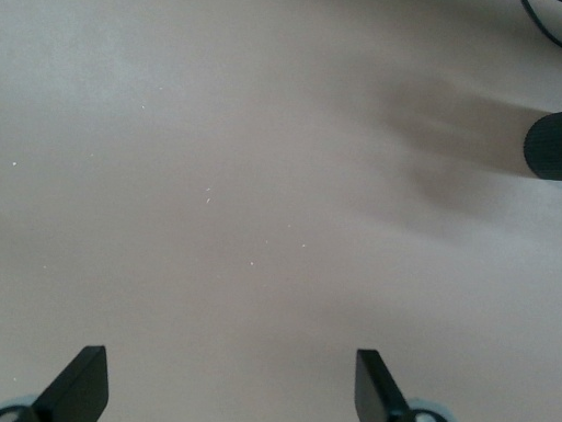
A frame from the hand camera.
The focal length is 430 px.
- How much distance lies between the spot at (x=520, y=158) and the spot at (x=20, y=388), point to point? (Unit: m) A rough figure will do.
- Estimated: 0.79 m.
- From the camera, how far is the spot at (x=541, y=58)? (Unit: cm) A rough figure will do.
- Its depth is about 60 cm.
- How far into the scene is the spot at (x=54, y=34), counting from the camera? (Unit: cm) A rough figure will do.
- Roughly 54 cm.
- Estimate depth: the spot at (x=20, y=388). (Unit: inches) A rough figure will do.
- Roughly 23 in.
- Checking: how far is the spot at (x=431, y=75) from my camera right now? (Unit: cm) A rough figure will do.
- Roughly 59 cm from the viewpoint.
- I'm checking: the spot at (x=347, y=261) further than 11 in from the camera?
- yes
